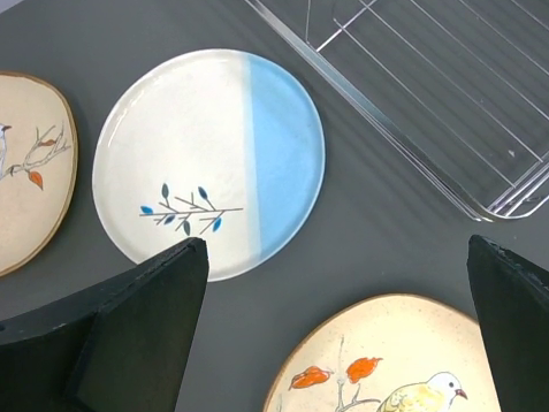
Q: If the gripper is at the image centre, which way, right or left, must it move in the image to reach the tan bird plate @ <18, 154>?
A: left
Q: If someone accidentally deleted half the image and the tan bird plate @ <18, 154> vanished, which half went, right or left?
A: left
